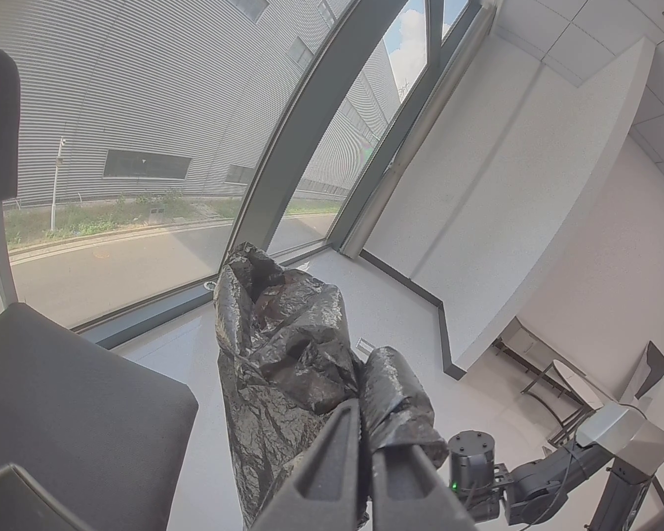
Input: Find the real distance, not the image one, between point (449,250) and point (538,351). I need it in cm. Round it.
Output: 166 centimetres
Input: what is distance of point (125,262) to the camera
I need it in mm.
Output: 722 millimetres
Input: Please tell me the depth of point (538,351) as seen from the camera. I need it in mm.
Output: 2256 millimetres
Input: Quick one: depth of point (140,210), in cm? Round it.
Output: 67 centimetres
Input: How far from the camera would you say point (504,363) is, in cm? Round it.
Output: 226 centimetres
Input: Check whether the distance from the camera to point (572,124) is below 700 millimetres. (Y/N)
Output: N
